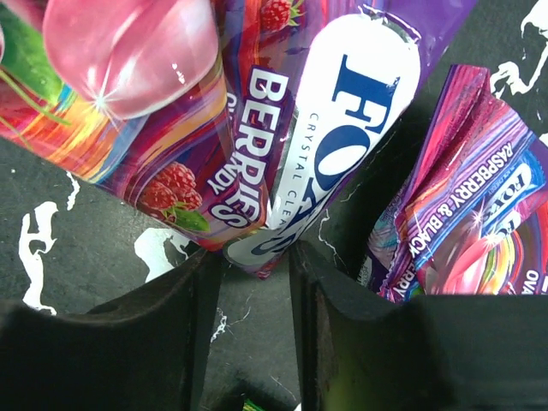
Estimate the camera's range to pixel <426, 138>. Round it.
11 cm.
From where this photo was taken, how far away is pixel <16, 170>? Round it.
13 cm.
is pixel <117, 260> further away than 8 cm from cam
Yes.
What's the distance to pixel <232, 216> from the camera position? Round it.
11 cm.
